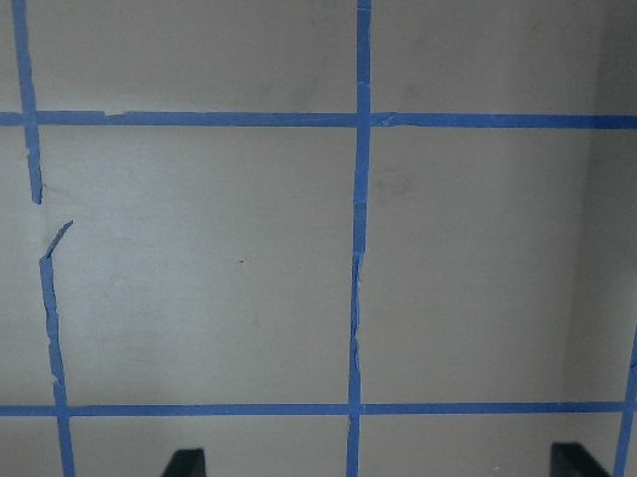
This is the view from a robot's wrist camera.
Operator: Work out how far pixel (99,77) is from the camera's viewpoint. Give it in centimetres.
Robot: About 42.0cm.
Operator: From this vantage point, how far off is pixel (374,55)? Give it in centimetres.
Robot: About 41.7cm.
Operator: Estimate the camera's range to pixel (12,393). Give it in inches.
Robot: About 18.7in.
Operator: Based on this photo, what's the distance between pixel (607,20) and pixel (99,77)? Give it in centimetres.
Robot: About 37.3cm.
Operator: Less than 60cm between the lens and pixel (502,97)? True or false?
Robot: True.
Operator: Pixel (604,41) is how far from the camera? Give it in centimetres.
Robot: About 41.5cm.
